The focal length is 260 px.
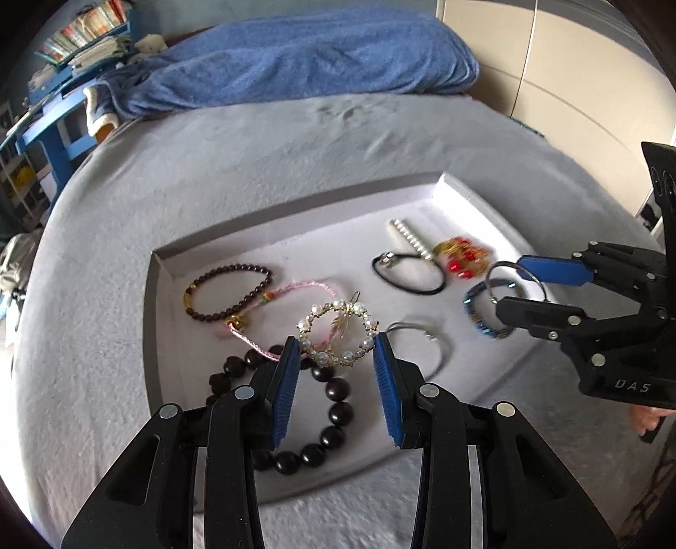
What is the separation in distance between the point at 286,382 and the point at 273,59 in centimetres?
85.5

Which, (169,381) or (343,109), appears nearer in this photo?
(169,381)

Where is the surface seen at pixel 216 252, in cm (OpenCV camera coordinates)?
(-10.0, -2.2, 19.8)

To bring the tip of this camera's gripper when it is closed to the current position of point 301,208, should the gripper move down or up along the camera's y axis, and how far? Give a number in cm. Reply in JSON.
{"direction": "up", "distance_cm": 9.3}

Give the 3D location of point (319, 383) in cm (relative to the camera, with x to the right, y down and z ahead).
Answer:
(-1.1, 6.4, 14.9)

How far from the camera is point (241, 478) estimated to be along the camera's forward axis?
0.145 ft

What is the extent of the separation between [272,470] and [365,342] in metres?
0.091

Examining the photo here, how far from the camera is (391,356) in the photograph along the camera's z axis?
0.099 metres

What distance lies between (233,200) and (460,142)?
0.423 meters

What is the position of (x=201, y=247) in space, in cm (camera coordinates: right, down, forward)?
(-11.0, -2.5, 18.9)

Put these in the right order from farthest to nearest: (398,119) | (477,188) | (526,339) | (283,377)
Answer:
(398,119) > (477,188) > (526,339) > (283,377)

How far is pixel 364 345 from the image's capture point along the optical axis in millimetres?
126

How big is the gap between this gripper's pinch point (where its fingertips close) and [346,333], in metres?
0.017

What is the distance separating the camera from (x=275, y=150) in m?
0.345

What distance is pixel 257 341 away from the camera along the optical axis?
16.6 cm

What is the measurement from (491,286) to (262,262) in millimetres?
194

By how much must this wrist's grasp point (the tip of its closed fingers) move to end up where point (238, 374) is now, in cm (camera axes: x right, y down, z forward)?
(-6.1, 2.4, 1.4)

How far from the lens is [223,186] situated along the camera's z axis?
288 mm

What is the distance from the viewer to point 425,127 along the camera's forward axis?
452 millimetres

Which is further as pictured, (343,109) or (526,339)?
(343,109)

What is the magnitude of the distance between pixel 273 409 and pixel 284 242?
0.542 feet

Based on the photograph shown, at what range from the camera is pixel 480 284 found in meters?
0.193

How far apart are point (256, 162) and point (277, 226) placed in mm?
172

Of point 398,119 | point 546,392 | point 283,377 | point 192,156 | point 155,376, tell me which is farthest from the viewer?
point 398,119

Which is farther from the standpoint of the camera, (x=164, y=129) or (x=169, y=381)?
(x=164, y=129)

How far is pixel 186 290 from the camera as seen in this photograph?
0.594 ft

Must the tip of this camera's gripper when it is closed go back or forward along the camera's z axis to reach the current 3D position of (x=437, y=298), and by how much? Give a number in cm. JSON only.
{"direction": "forward", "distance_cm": 5.9}
